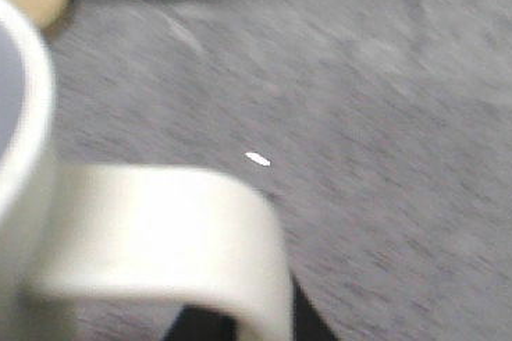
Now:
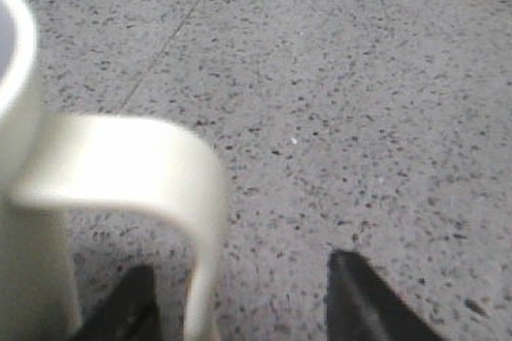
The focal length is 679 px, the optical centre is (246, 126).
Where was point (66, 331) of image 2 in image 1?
on the gripper
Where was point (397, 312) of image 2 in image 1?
on the gripper
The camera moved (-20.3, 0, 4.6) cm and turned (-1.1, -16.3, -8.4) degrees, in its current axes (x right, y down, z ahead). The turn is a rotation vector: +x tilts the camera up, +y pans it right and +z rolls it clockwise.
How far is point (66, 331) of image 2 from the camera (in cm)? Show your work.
Same point in image 1: it moves with the camera, so can't triangulate
Depth by eye: about 9.5 cm
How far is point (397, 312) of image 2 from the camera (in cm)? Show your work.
Same point in image 1: it moves with the camera, so can't triangulate
Depth by eye: about 9.2 cm
